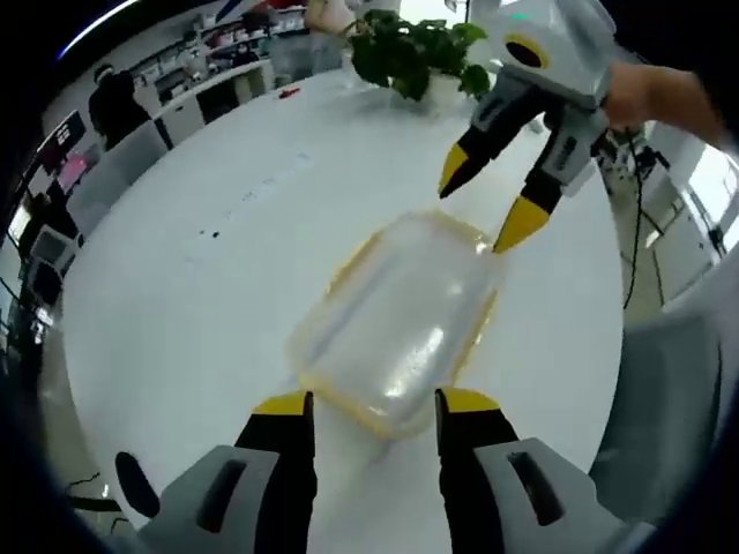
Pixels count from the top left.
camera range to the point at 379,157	383 mm
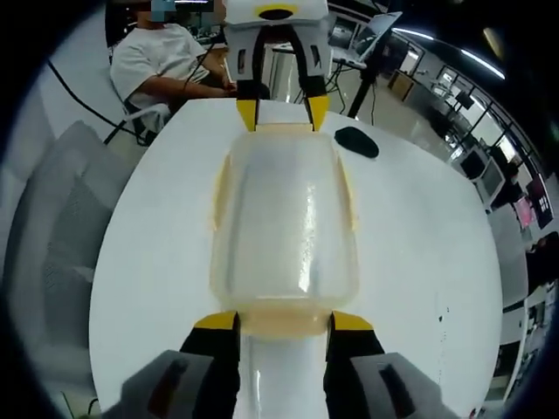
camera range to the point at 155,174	256 mm
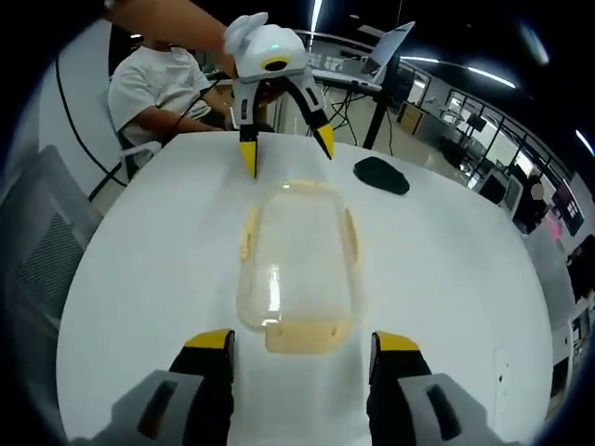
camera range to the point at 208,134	354 mm
